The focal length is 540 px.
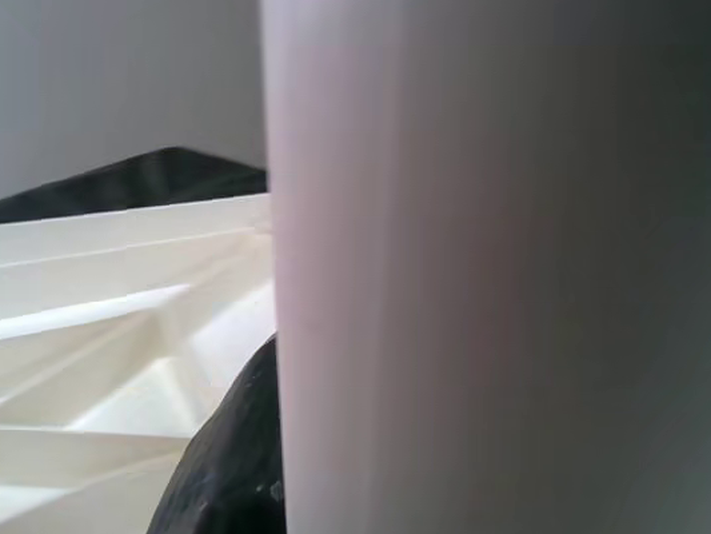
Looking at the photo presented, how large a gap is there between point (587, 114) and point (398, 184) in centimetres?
1.9

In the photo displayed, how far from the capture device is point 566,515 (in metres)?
0.061

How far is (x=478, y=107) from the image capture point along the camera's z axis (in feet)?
0.171

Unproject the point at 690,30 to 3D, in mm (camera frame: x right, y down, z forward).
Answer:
(30, -21, 47)

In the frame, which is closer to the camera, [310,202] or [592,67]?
[592,67]

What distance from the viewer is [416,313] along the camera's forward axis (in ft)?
0.201

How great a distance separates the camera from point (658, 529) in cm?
6.0

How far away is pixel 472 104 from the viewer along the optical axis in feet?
0.169

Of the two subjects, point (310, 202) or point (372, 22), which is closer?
point (372, 22)

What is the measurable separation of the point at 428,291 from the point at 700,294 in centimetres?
2.8

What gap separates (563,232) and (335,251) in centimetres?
2.5

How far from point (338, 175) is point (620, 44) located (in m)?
0.033

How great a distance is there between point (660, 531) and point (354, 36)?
76mm

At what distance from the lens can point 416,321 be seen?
0.061 m

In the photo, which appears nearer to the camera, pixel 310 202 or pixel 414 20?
pixel 414 20

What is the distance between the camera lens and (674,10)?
4.6 centimetres

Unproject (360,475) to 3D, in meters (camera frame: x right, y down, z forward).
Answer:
(0.001, 0.025, 0.065)

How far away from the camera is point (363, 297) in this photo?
6.2cm

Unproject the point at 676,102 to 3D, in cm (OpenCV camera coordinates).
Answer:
(2.9, -1.5, 4.8)

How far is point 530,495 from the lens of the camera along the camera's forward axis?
0.198ft
